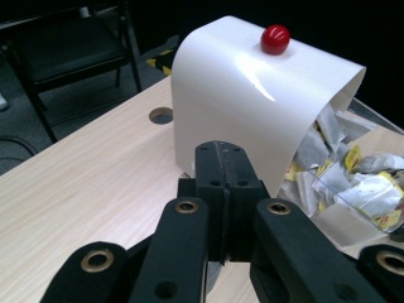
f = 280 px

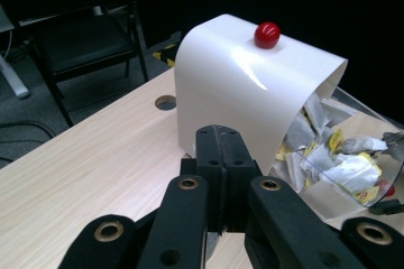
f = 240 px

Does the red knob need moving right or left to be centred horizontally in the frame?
Left.
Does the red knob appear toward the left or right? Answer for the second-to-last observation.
Right.
